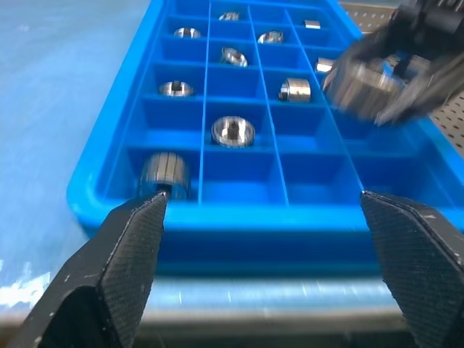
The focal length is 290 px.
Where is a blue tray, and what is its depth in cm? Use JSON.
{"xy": [270, 219], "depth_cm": 13.4}
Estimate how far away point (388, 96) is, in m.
0.144
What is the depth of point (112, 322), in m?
0.062
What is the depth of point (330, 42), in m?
0.339
